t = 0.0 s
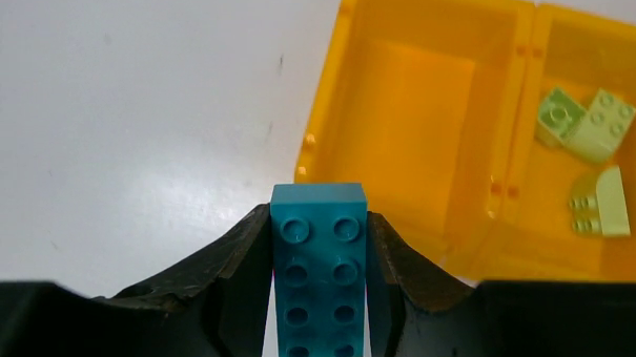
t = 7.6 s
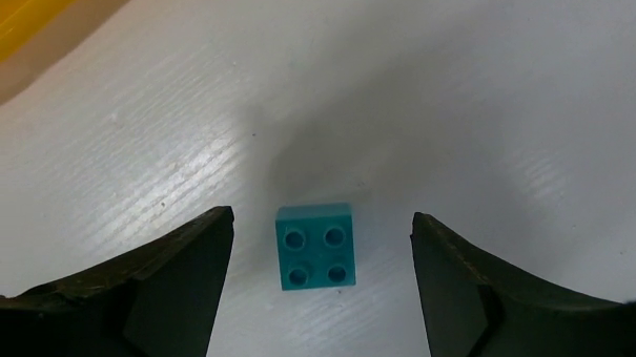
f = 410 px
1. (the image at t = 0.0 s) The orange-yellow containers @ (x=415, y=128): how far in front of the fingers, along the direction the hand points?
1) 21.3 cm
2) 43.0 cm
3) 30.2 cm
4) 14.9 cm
4) 14.9 cm
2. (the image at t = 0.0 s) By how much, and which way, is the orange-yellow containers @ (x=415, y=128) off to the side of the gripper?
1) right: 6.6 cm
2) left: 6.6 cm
1) right: 6.6 cm
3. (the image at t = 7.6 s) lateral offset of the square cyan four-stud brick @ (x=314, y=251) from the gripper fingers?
Left: 0.3 cm.
